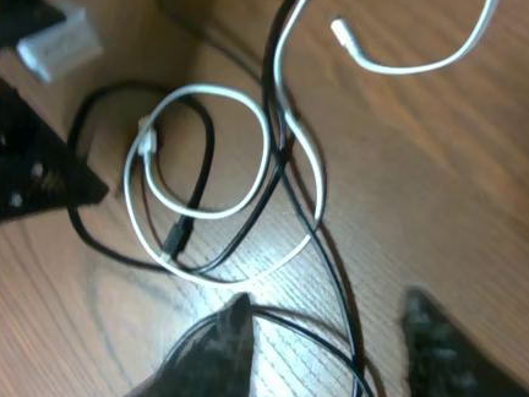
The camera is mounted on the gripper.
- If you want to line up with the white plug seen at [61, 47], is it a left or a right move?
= left
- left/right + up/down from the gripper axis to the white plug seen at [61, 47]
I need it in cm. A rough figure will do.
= left 14 and up 5
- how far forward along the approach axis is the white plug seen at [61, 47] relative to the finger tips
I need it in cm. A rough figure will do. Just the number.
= 16
